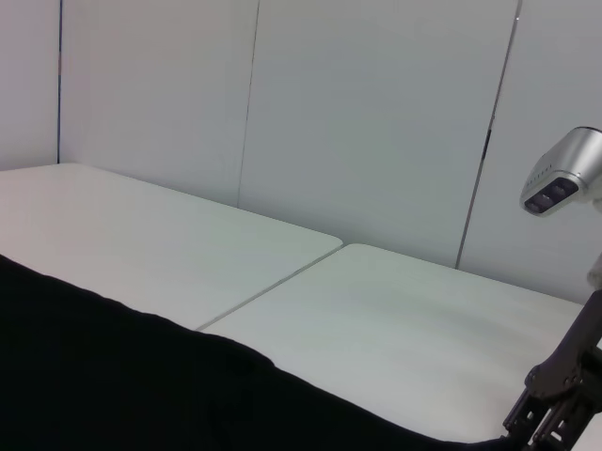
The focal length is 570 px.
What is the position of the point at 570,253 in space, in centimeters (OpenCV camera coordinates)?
(37.6, 3.3, 79.0)

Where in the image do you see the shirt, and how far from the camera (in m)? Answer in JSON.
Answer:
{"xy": [123, 385], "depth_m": 0.431}

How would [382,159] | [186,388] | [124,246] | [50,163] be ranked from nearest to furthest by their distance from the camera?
[186,388] < [124,246] < [382,159] < [50,163]

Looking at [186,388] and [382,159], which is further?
[382,159]

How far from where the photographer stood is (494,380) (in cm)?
53.9

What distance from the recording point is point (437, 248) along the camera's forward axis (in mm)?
861

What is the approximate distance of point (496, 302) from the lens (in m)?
0.733

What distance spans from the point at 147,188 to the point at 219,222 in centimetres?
19.4

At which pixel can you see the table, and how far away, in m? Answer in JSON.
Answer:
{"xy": [376, 320], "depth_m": 0.626}

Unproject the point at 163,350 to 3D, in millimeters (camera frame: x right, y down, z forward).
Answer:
(-109, 102, 480)

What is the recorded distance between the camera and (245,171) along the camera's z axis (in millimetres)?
961

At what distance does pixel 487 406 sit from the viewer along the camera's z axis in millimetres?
494

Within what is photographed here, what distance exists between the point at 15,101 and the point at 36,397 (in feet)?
2.410

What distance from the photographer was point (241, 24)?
0.905 meters

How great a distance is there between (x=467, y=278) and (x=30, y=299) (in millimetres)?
555

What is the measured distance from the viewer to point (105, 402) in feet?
1.352

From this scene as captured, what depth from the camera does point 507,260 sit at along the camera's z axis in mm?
825

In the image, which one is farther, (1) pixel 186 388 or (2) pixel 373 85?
(2) pixel 373 85

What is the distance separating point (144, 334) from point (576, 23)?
0.639m
